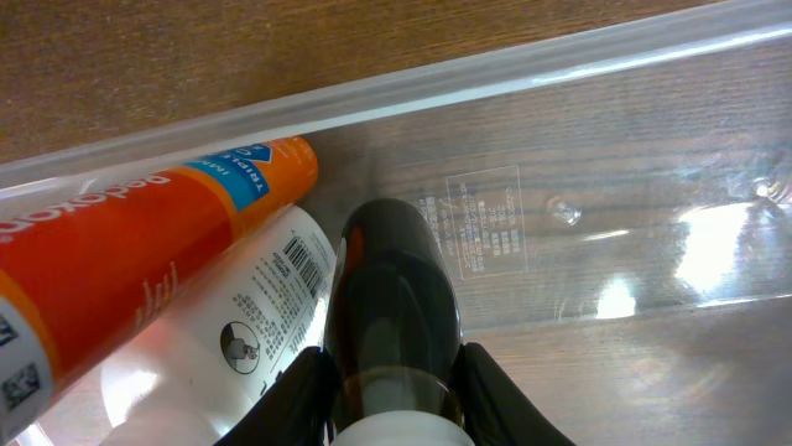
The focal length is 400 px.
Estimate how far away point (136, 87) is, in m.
0.165
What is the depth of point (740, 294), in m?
0.178
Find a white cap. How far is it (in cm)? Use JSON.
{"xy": [397, 428], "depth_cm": 6.4}
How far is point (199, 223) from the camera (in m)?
0.085
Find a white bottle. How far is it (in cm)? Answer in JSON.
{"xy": [188, 377], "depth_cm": 8.9}
